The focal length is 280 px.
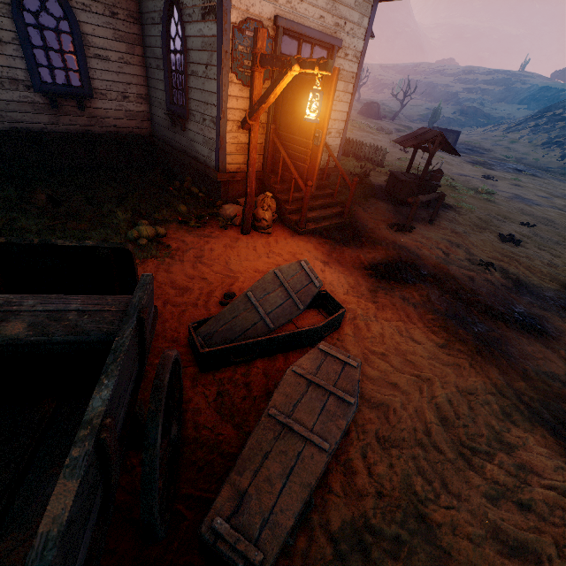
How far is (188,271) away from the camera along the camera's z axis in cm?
466

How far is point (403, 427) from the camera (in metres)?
2.91

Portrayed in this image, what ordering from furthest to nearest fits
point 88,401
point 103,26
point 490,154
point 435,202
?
point 490,154 → point 435,202 → point 103,26 → point 88,401

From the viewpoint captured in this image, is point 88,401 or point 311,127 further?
point 311,127

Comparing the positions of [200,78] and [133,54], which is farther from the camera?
[133,54]

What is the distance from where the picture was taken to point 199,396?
2865mm

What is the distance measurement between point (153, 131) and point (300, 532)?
983 centimetres

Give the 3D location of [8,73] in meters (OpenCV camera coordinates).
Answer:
(-6.02, -4.58, 6.20)

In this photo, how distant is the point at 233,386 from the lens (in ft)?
10.0

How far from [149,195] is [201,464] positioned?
21.9 ft

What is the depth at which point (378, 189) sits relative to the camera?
11211 mm

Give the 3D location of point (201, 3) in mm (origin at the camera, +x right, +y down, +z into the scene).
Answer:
(-1485, -5081, 5137)

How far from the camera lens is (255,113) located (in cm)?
465

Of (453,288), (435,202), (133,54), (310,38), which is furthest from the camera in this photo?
(435,202)

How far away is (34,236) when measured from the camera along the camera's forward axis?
4.82 meters

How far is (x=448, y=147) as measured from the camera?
9148 mm

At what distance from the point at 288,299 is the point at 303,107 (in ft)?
13.7

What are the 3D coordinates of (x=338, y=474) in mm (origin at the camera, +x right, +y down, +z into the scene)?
(474, 1641, 2426)

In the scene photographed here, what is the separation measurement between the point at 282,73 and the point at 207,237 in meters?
3.11

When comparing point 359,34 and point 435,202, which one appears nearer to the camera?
point 359,34

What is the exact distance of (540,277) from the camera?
21.4 ft

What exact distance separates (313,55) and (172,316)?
8.44 metres

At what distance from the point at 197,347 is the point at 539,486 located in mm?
3400
